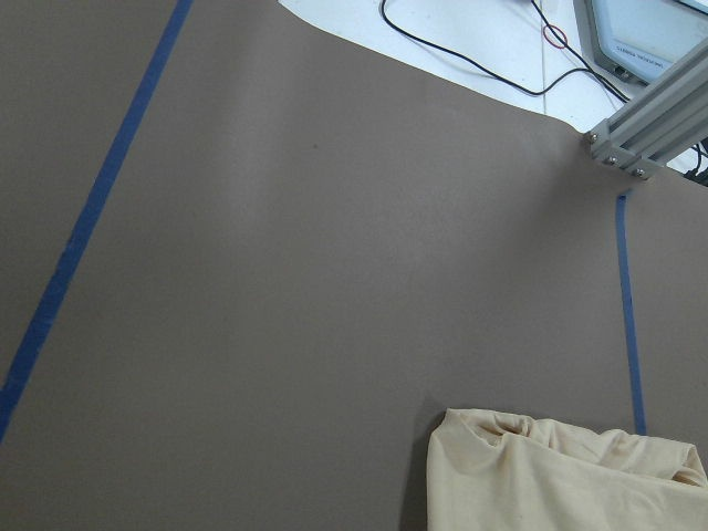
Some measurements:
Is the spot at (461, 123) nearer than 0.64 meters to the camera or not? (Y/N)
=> Y
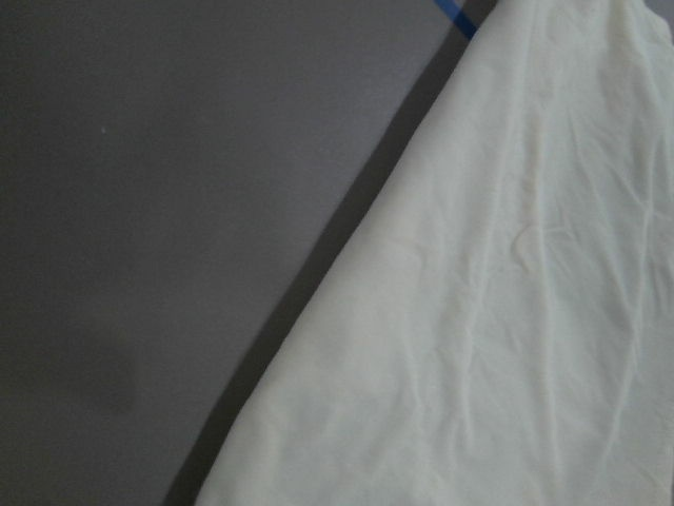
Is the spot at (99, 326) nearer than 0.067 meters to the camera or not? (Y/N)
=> N
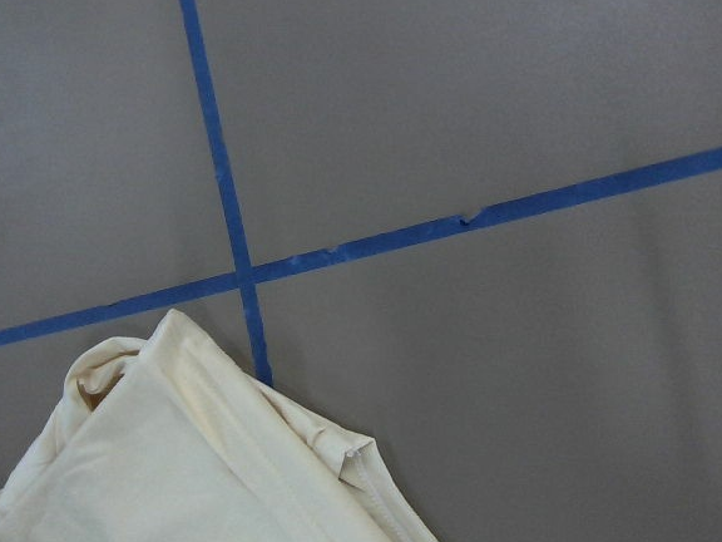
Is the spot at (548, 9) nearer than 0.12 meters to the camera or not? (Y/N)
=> N
